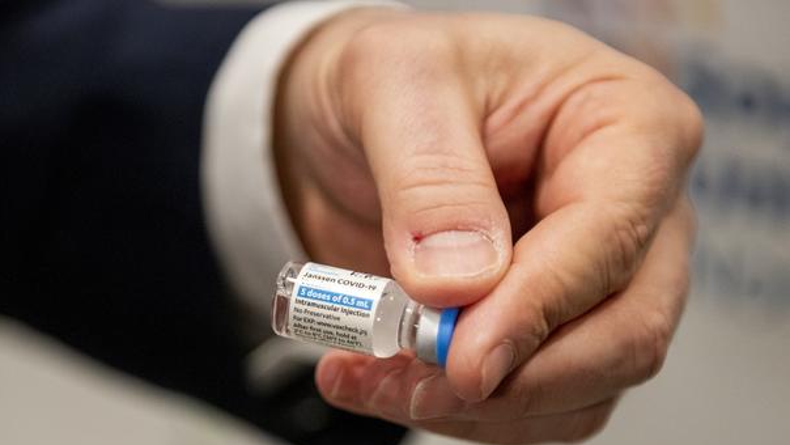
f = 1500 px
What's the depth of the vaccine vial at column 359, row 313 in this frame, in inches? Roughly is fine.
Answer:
~13 inches
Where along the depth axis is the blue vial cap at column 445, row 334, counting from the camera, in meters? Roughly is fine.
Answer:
~0.32 meters
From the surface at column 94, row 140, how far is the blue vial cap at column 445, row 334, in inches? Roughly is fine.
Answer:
~8 inches
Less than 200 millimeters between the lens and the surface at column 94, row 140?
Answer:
no
